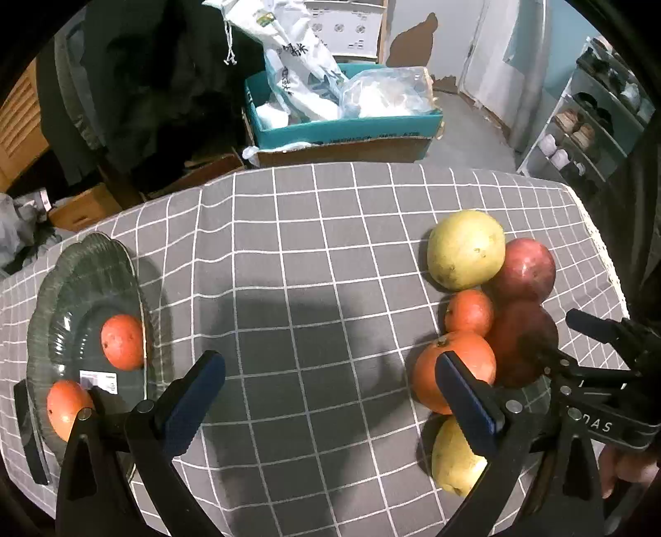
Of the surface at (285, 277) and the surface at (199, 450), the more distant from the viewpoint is the surface at (285, 277).
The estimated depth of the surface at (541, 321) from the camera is fourteen centimetres.
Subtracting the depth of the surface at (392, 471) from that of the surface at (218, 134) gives forty-four centimetres.
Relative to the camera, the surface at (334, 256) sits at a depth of twenty-two centimetres.
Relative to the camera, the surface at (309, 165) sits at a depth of twenty-four centimetres.
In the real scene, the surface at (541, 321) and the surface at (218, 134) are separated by eighty centimetres, point to point.
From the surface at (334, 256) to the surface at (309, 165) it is ten centimetres.
